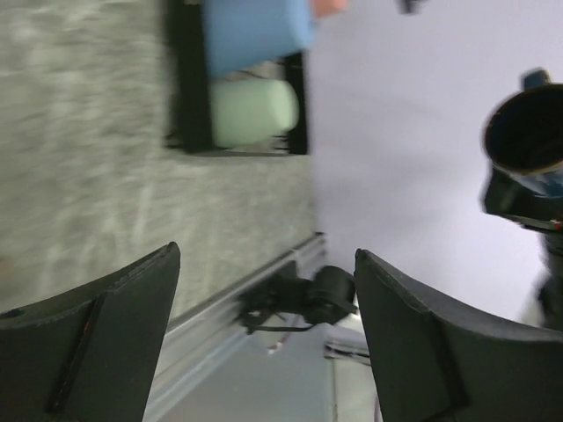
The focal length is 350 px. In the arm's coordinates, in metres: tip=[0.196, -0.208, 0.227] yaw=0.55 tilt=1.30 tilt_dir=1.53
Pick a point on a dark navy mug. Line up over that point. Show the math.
Dark navy mug: at (524, 127)
Where the gripper would land: (4, 240)
Error right in the picture ≈ 0.180 m
Error up in the picture ≈ 0.089 m
Picture right, in the arm's axes = (cos(yaw), sin(yaw)) = (cos(0.55), sin(0.55)) = (0.853, 0.523)
Picture up, in the arm's axes = (-sin(yaw), cos(yaw)) = (-0.523, 0.853)
Move = error right · picture right + error up · picture up = 0.180 · (0.853, 0.523) + 0.089 · (-0.523, 0.853) = (0.107, 0.170) m
New position = tip + move = (0.196, -0.208) + (0.107, 0.170) = (0.303, -0.038) m
Distance to move = √(0.107² + 0.170²) = 0.201 m
Lined up to begin with (within 0.02 m)? 0.201 ≥ 0.02, so no
